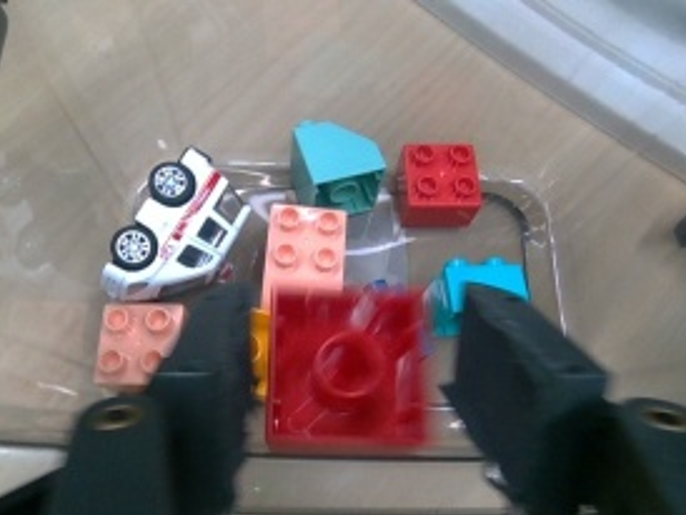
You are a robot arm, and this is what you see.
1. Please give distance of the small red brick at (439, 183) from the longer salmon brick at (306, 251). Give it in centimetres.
~6.5 centimeters
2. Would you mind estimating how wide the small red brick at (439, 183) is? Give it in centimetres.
~3.5 centimeters
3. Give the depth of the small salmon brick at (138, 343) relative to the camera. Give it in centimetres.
~20.4 centimeters
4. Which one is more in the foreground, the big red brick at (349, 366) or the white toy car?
the big red brick
